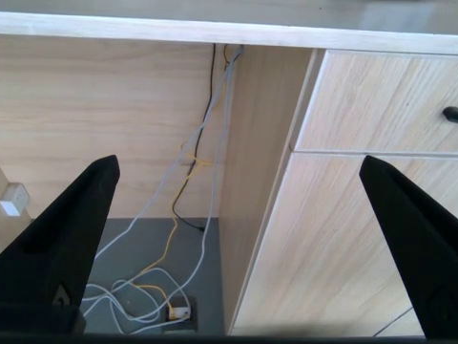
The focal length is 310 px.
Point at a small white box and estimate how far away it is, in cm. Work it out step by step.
Position in the image: (14, 199)
Edges: (7, 214), (22, 184)
Size in pixels = sqrt((22 - 7)**2 + (214 - 184)**2) = 34 px
Actual size ~ 11.3 cm
Distance = focal length * actual size / size in pixels = 310 * 11.3 / 34 = 103.0 cm
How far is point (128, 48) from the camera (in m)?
0.786
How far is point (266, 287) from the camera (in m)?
0.690
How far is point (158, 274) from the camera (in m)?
1.151
